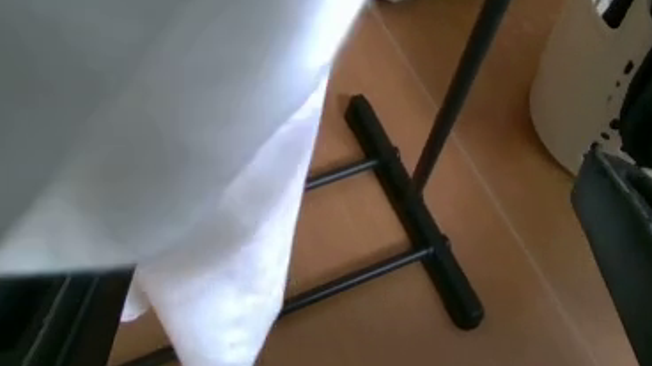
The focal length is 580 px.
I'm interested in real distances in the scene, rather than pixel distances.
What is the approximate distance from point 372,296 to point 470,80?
0.353 m

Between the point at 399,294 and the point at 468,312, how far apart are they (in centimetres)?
9.8

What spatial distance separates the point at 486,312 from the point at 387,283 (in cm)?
14.5

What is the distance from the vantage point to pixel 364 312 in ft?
2.642

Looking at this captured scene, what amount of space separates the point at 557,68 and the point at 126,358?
28.60 inches

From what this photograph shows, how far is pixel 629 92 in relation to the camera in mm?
616

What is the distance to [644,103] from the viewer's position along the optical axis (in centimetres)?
60.4

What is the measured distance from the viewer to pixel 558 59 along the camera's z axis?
0.836 meters

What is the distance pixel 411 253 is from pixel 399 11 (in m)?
0.505

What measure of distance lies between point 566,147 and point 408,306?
0.352m

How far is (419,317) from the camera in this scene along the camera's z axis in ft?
2.640

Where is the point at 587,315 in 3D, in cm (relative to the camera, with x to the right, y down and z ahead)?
(37.1, 18.9, 81.8)

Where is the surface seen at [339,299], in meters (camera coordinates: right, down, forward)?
(0.018, 0.165, 0.813)

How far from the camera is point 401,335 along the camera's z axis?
2.598 feet

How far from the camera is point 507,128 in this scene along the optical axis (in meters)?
0.976

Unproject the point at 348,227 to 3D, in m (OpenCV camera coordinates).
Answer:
(0.033, 0.067, 0.870)

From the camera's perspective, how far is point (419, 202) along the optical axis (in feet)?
2.789

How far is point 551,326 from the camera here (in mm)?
808

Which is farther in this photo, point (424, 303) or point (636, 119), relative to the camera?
point (424, 303)
